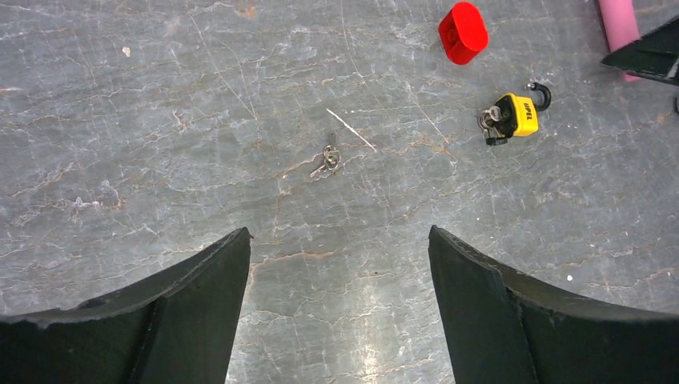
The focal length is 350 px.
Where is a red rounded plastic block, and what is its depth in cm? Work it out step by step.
Position in the image: (463, 32)
Edge pixels: (441, 40), (484, 25)
Span in the image = sqrt((484 - 441)**2 + (40 - 25)**2) = 46 px
True span ~ 5.1 cm
Distance = focal length * true span / span in the image = 350 * 5.1 / 46 = 38.8 cm
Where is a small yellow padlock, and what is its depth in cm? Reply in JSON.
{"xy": [519, 114], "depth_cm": 39.1}
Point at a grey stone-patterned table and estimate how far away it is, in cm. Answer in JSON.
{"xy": [120, 120], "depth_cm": 31.7}
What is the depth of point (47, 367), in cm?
5.1
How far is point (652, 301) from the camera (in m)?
0.43
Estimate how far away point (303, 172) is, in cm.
35.1
